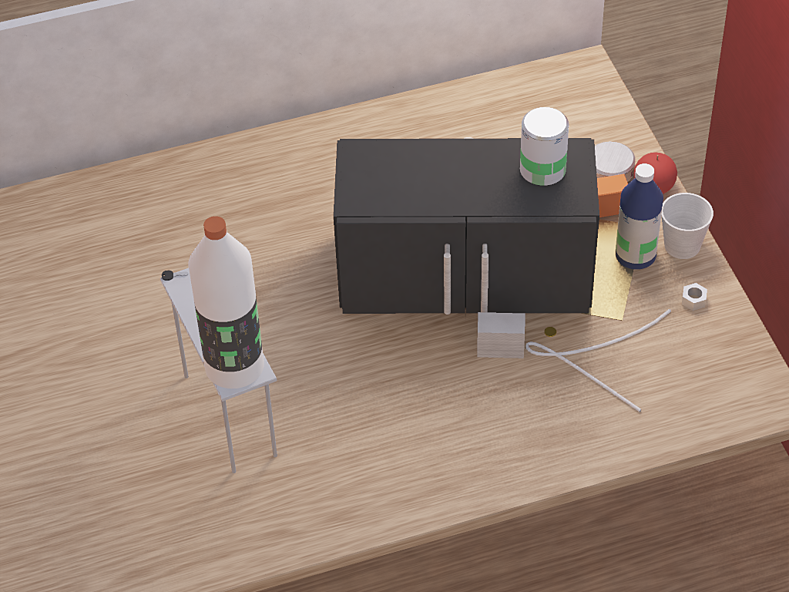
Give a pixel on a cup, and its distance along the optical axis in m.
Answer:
[685, 223], 3.275 m

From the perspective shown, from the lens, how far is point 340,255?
3.075 meters

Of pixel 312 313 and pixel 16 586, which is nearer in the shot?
pixel 16 586

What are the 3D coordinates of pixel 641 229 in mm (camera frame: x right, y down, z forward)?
(408, -110, 3161)

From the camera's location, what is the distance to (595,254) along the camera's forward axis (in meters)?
3.085

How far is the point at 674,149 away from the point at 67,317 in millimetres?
1815

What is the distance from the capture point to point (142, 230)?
332.4 centimetres

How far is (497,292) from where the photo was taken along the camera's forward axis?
313.9 centimetres

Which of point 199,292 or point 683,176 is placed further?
point 683,176

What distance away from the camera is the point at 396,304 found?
10.393 feet

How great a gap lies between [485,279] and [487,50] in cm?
66.0

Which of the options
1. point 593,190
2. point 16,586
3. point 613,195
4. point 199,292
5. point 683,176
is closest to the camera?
point 199,292

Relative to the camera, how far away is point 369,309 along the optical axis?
125.12 inches

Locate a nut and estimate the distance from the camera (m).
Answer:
(693, 301), 3.166 m

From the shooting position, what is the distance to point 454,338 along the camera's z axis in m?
3.153

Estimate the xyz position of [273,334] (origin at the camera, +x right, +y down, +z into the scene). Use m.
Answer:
(-0.200, 0.064, 3.167)

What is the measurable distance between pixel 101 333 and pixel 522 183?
2.431 feet

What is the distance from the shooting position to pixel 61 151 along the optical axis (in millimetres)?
3414

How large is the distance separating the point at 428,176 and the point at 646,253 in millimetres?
412
